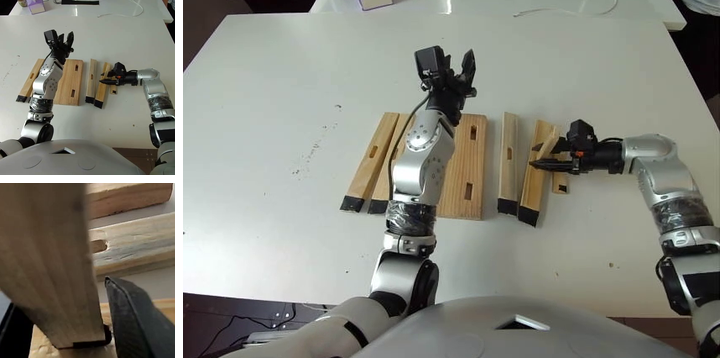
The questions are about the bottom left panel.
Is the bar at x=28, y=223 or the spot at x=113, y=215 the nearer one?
bar at x=28, y=223
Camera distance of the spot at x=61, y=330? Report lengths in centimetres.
8.0
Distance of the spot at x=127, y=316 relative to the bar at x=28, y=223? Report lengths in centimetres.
4.6
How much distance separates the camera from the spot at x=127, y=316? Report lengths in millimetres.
67
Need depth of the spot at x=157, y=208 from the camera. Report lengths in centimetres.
18.5
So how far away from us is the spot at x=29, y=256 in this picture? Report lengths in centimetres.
5.1
